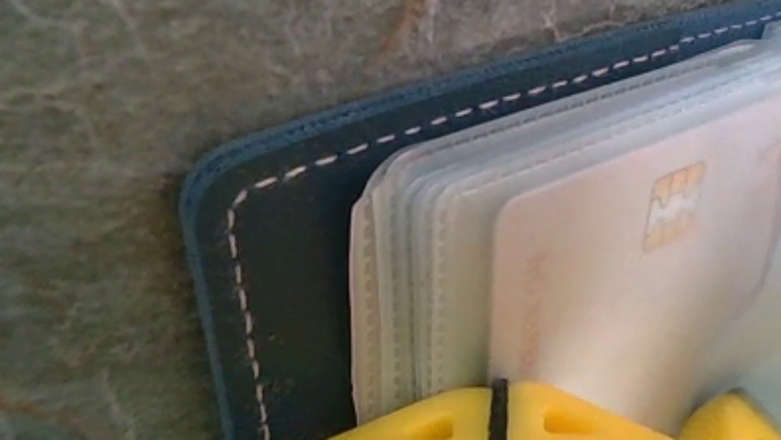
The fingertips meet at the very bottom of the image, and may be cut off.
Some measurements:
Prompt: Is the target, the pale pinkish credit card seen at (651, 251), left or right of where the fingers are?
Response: right

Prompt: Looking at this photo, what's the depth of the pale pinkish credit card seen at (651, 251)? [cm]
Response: roughly 9.5 centimeters

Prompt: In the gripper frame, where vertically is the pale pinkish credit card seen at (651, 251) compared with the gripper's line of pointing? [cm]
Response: up by 1.7 centimeters

